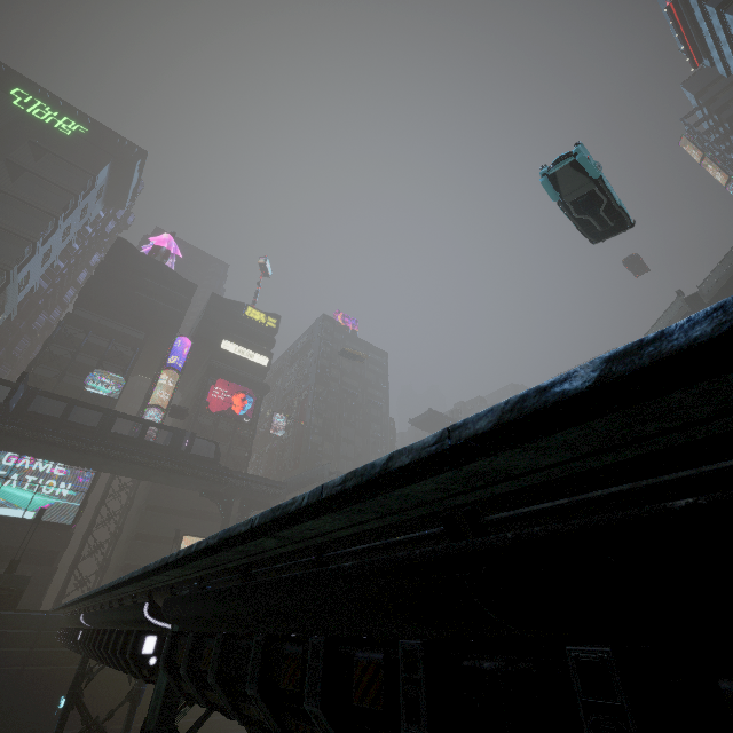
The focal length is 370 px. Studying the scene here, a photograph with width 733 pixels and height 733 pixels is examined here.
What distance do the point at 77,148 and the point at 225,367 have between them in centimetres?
4521

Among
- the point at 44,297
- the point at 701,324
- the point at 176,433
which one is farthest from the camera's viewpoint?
the point at 44,297

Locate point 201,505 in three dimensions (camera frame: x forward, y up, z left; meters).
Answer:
(43.59, -16.55, 19.69)

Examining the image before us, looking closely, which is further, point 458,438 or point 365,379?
point 365,379

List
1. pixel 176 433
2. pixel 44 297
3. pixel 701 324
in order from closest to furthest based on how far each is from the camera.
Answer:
pixel 701 324 < pixel 176 433 < pixel 44 297

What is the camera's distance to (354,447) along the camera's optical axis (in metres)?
61.2

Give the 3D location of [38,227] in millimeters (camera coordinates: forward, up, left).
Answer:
(51656, 19613, 46248)

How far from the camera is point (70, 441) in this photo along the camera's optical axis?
30.6 meters

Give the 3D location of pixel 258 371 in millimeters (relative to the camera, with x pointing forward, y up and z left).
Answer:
(58562, -824, 17294)

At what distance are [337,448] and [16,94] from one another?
7628cm

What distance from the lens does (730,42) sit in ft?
107

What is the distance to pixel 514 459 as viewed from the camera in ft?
7.47

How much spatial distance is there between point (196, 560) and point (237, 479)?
35.0 m

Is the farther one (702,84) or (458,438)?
(702,84)

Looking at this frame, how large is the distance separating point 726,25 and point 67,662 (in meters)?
71.0

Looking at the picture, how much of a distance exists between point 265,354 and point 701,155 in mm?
83075

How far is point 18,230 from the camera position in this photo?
49250 mm

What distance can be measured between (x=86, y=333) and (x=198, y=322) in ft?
52.4

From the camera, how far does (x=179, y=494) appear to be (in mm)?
42750

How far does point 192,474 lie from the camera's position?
35500 millimetres

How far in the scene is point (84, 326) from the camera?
149ft

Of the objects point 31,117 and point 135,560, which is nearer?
point 135,560

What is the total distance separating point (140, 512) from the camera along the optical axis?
4025 cm
